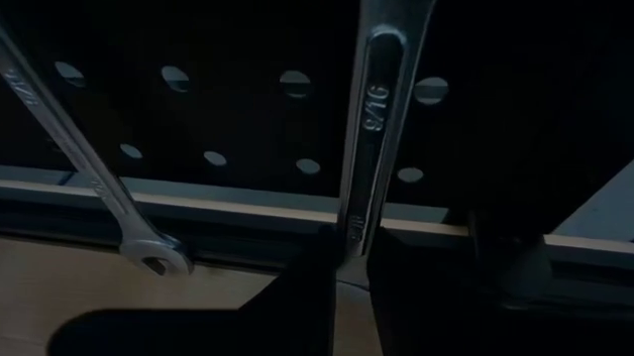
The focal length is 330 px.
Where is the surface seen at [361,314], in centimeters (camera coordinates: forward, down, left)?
(13.1, 5.4, -1.8)

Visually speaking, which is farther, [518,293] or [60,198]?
[60,198]

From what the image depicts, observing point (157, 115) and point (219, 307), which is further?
point (219, 307)

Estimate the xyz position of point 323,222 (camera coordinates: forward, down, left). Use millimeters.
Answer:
(132, 18, -3)

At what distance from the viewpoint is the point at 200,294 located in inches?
5.56

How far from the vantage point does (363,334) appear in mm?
127

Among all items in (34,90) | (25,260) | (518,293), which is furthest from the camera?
(25,260)

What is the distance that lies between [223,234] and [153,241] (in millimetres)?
26

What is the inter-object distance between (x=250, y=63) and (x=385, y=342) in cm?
7.7

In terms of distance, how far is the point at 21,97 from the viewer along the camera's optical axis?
0.08 m

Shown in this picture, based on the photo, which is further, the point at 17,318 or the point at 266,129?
the point at 17,318

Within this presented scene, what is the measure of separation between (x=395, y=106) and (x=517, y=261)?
0.09m

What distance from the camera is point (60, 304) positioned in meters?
0.14

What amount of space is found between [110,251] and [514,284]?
0.561 feet

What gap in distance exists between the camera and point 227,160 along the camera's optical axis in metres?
0.11

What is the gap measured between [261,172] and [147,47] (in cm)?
4.9

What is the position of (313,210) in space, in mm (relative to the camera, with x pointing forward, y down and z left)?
(133, 13, 1)

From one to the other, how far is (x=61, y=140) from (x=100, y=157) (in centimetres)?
1.0

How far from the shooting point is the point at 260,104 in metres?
0.09

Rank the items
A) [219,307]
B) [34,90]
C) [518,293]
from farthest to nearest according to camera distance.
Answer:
[219,307]
[518,293]
[34,90]

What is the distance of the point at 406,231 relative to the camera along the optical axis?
127 mm

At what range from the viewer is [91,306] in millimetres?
142

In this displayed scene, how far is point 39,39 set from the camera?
81 millimetres
